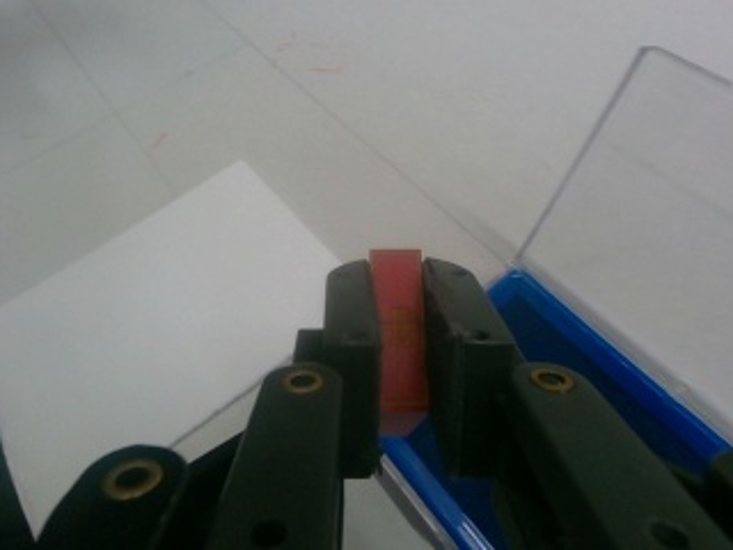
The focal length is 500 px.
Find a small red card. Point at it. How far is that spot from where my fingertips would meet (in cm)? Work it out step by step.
Where the fingertips would meet: at (391, 303), depth ≈ 11.2 cm
Small red card: at (399, 333), depth ≈ 9.6 cm
Ahead = object depth − fingertip depth = 9.6 − 11.2 = -1.6 cm
Right of the fingertips ≈ 0.0 cm
Down from the fingertips ≈ 0.5 cm
Distance = √(ahead² + right² + down²) = √((-1.6)² + 0.0² + 0.5²) = 1.7 cm
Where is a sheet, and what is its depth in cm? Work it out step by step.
Location: (143, 344)
Edge pixels: (2, 440), (321, 246)
Size in pixels = √((321 − 2)² + (440 − 246)²) = 373 px
Real size ≈ 14.7 cm
Distance from the camera = focal length × real size / size in pixels = 500 × 14.7 / 373 = 19.7 cm
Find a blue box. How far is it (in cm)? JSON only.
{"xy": [601, 367], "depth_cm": 16.4}
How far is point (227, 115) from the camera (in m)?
0.276
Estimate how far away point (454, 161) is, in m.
0.240
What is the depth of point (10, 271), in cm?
23.5
